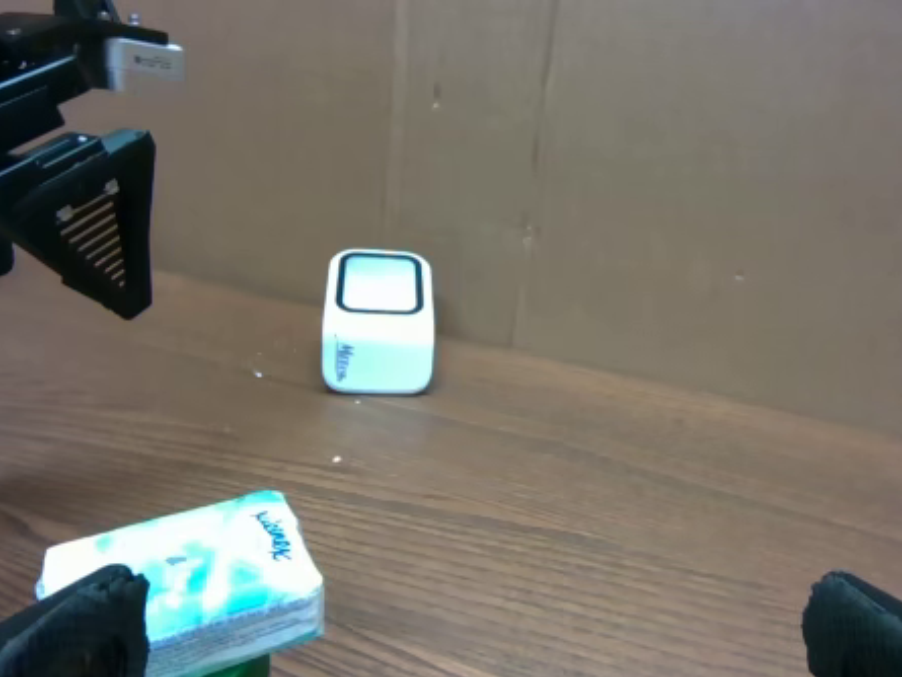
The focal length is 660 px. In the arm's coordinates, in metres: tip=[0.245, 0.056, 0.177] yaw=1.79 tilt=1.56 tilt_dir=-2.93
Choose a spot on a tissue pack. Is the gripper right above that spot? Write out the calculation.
Tissue pack: pixel (185, 578)
Where the gripper would land: below the picture
Offset right in the picture ≈ -0.085 m
Offset up in the picture ≈ 0.079 m
Picture right, in the arm's axes = (cos(yaw), sin(yaw)) = (cos(1.79), sin(1.79)) = (-0.217, 0.976)
Picture up, in the arm's axes = (-sin(yaw), cos(yaw)) = (-0.976, -0.217)
Move = offset right * picture right + offset up * picture up = -0.085 * (-0.217, 0.976) + 0.079 * (-0.976, -0.217) = (-0.059, -0.100) m
New position = tip + move = (0.245, 0.056) + (-0.059, -0.100) = (0.186, -0.044) m
Length of the move = sqrt((-0.059)^2 + (-0.100)^2) = 0.116 m
Lined up (within 0.02 m)? 0.116 >= 0.02, so no
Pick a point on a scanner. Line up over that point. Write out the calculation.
Scanner: pixel (380, 321)
Where the gripper would land: below the picture
Offset right in the picture ≈ -0.078 m
Offset up in the picture ≈ 0.421 m
Picture right, in the arm's axes = (cos(yaw), sin(yaw)) = (cos(1.79), sin(1.79)) = (-0.217, 0.976)
Picture up, in the arm's axes = (-sin(yaw), cos(yaw)) = (-0.976, -0.217)
Move = offset right * picture right + offset up * picture up = -0.078 * (-0.217, 0.976) + 0.421 * (-0.976, -0.217) = (-0.394, -0.167) m
New position = tip + move = (0.245, 0.056) + (-0.394, -0.167) = (-0.149, -0.111) m
Length of the move = sqrt((-0.394)^2 + (-0.167)^2) = 0.428 m
Lined up before the move (within 0.02 m)? 0.428 >= 0.02, so no
